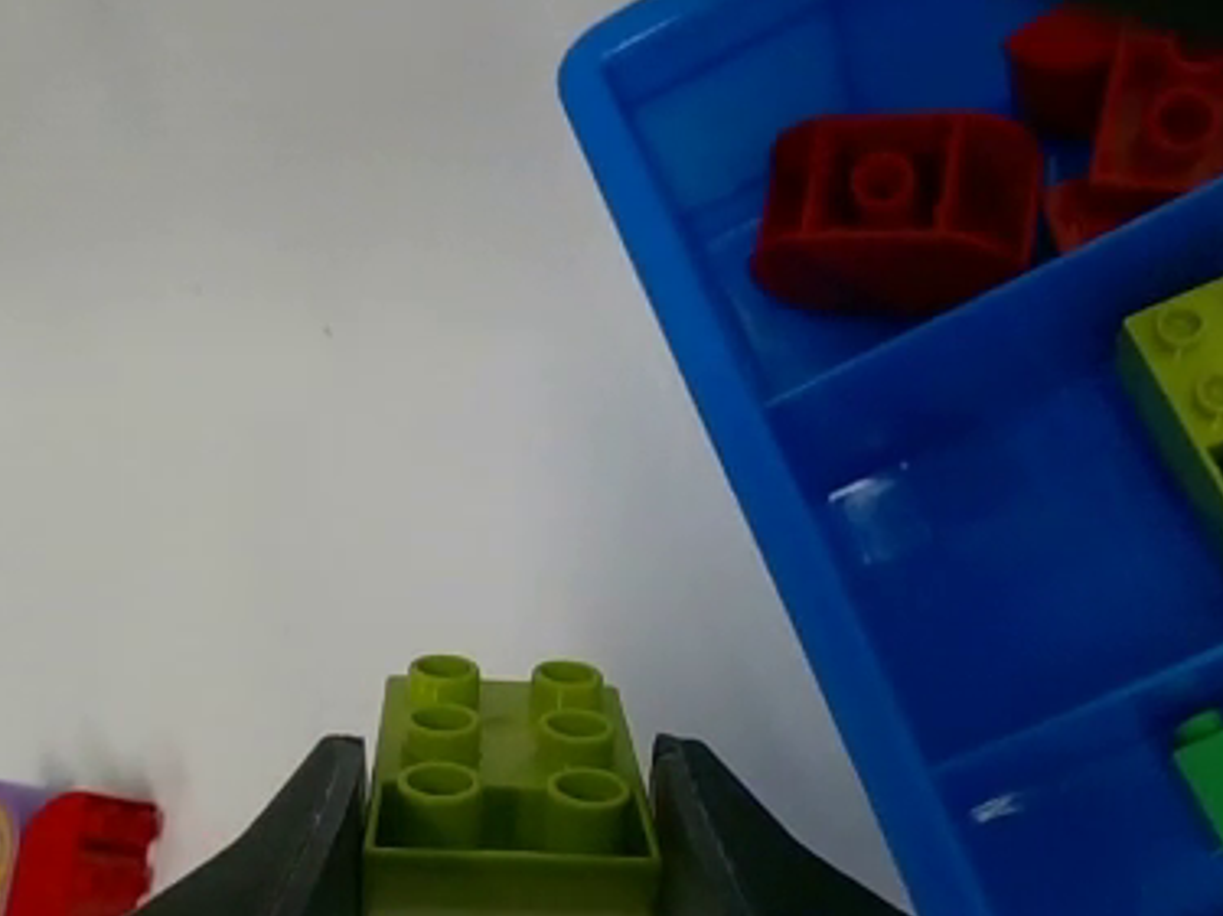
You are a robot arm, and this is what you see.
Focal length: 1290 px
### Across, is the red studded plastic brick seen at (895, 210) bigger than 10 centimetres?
No

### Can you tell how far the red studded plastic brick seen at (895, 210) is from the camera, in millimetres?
Approximately 281 millimetres

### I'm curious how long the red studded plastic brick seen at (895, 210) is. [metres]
Approximately 0.061 metres

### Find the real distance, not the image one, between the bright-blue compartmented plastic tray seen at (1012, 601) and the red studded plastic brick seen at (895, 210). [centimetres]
Approximately 9.1 centimetres

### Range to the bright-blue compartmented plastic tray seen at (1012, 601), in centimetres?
Approximately 29.0 centimetres

